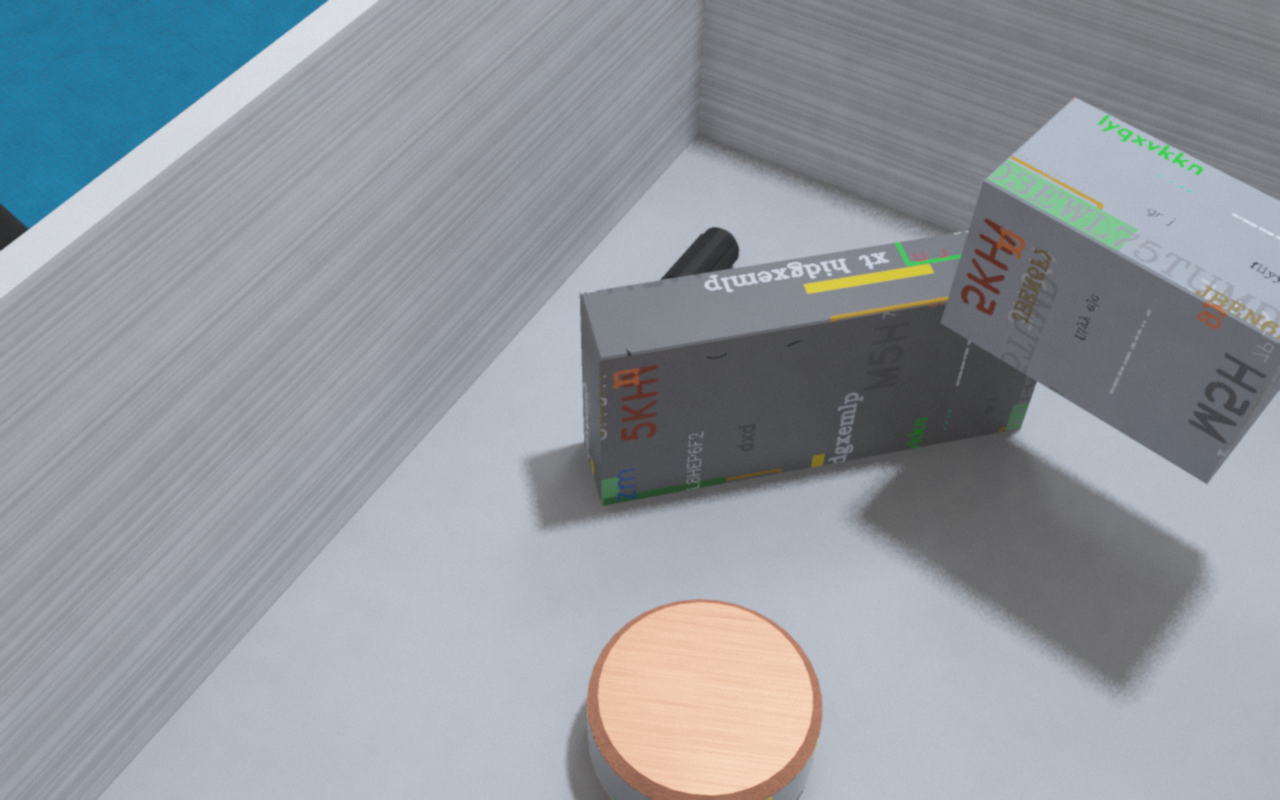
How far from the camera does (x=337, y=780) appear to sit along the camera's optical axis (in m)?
0.517

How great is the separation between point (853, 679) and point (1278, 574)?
18.8cm

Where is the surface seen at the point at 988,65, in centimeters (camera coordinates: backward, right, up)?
(-63.8, 15.9, 15.2)

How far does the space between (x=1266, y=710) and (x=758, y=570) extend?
20.2cm

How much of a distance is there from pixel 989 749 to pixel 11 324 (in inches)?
14.53

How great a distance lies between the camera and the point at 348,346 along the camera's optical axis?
0.536 meters

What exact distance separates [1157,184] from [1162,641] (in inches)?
7.44

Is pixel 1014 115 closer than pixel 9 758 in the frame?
No

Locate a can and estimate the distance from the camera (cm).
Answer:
[703, 707], 49.9 cm

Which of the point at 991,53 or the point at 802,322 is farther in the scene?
the point at 991,53

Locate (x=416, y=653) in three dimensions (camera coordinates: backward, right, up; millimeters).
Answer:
(-552, -88, -100)

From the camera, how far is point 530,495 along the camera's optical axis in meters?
0.603

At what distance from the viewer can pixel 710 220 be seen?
718 mm

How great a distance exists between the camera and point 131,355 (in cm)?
42.9

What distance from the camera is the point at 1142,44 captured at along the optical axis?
1.943 feet

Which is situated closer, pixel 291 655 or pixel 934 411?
pixel 291 655

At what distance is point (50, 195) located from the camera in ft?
6.917

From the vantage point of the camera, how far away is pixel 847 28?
66.5 centimetres
